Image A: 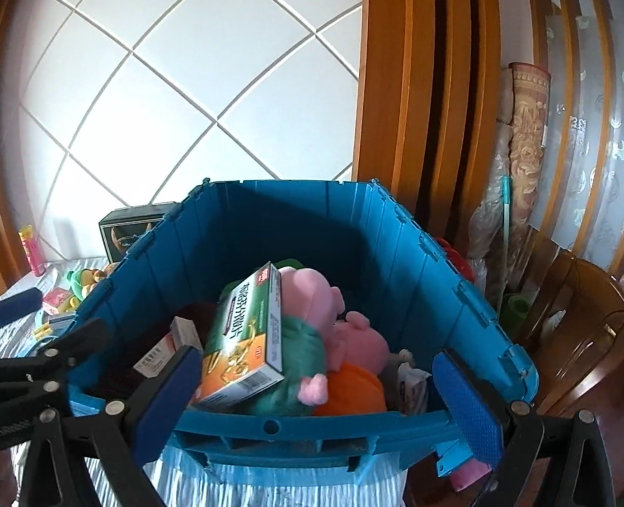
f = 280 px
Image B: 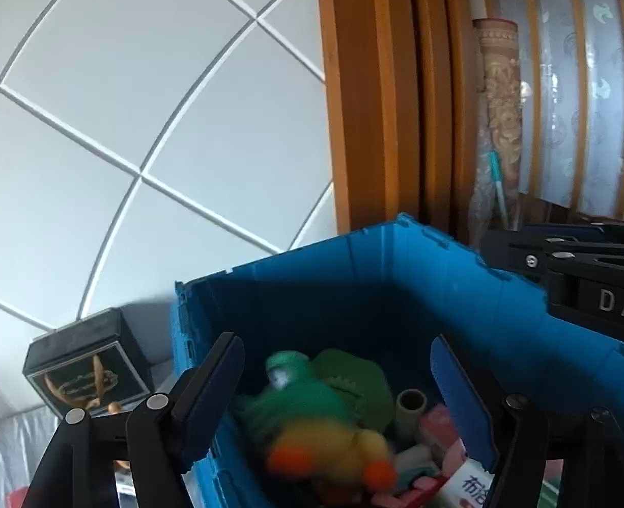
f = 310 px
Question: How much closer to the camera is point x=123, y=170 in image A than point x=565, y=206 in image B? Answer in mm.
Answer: 244 millimetres.

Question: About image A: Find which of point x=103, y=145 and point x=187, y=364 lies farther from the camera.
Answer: Point x=103, y=145.

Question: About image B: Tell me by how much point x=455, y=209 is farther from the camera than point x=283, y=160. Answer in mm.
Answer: 186 millimetres.

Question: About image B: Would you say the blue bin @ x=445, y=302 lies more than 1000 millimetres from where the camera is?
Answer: No.

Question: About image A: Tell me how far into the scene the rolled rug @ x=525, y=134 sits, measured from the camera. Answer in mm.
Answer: 763 millimetres.

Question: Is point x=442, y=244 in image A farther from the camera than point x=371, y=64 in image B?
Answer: Yes.

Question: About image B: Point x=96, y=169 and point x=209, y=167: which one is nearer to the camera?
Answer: Point x=96, y=169.

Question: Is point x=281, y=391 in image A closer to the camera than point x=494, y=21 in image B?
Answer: Yes.

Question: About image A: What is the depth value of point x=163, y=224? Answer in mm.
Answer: 374 millimetres.

